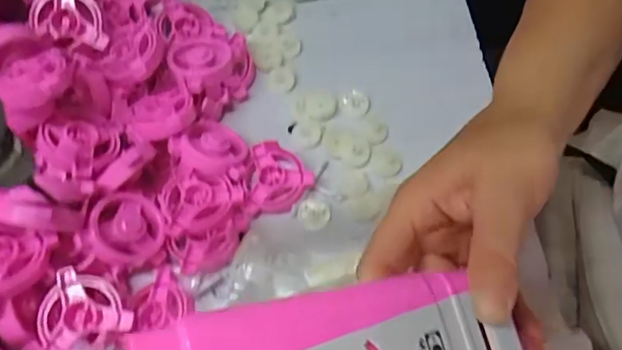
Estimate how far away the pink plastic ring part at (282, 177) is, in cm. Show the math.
Endpoints: (274, 141), (274, 213)
Actual size ≈ 5.4 cm
Size in the image = 213 − 141 = 72 px
Focal length ≈ 520 px
Depth = focal length × actual size / size in the image = 520 × 5.4 / 72 = 39.0 cm
